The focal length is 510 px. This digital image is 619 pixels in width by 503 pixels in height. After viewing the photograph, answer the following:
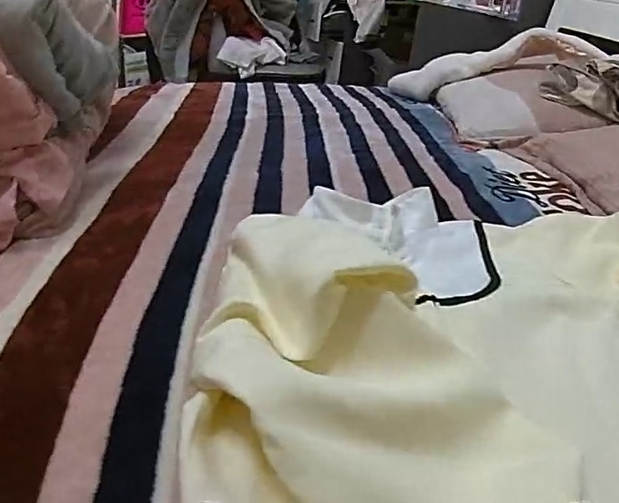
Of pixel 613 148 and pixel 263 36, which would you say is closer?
pixel 613 148

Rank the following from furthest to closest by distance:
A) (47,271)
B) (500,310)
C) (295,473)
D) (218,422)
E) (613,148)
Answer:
(613,148) → (47,271) → (500,310) → (218,422) → (295,473)

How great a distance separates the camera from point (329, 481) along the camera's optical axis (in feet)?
0.74

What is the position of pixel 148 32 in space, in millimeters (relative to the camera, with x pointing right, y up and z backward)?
(-693, 946, -1958)

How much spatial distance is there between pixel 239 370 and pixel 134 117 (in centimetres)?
84.2

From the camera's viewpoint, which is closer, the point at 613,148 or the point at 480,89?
the point at 613,148

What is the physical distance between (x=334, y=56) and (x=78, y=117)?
2.29 m

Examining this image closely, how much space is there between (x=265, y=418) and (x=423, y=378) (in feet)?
0.31

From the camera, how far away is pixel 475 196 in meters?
0.68

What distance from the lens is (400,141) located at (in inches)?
35.20

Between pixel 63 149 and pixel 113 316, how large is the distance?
281 millimetres

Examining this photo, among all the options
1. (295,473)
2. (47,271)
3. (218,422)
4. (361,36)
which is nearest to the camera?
(295,473)

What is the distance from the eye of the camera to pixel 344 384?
260mm

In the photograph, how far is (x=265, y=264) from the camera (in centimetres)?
33.6

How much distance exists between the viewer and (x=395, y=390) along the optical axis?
26.4cm

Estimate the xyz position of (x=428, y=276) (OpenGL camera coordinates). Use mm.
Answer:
(103, -21, -438)

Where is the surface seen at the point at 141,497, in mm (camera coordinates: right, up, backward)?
(-91, -119, -230)

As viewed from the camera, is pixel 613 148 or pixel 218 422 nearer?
pixel 218 422

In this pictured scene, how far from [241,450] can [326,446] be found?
0.158 feet

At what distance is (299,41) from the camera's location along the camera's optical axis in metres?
2.21

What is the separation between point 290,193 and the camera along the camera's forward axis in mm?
632

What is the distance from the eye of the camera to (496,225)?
1.800 feet

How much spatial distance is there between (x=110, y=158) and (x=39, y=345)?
0.47 m
